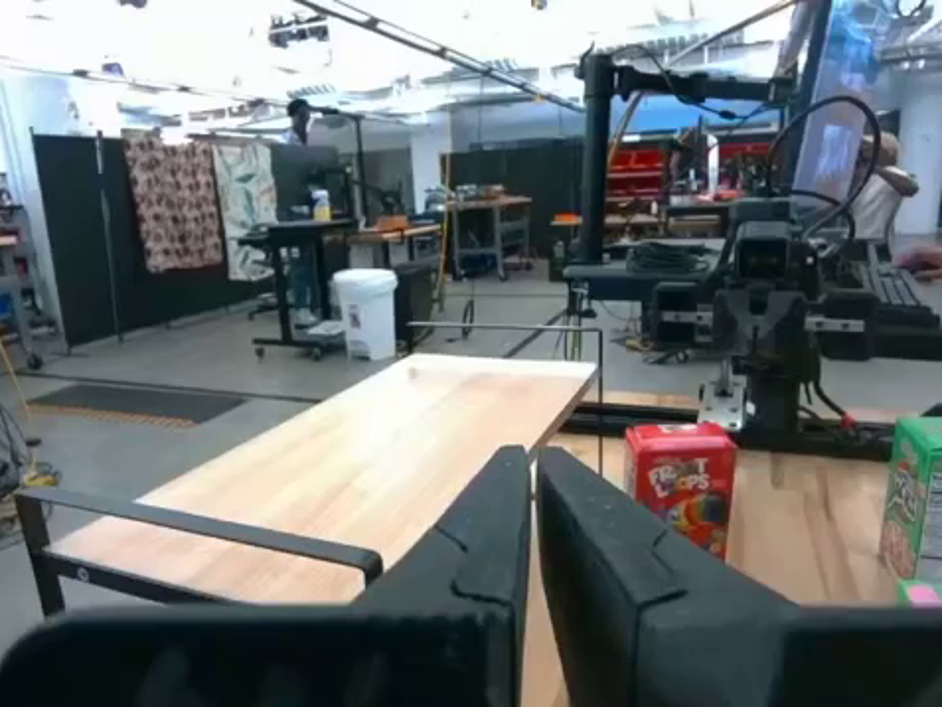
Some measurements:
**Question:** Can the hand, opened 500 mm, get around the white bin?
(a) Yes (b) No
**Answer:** (a)

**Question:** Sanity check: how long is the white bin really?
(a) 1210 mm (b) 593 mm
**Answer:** (b)

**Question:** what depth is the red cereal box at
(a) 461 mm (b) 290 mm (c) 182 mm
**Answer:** (a)

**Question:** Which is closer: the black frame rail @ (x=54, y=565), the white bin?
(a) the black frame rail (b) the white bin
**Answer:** (a)

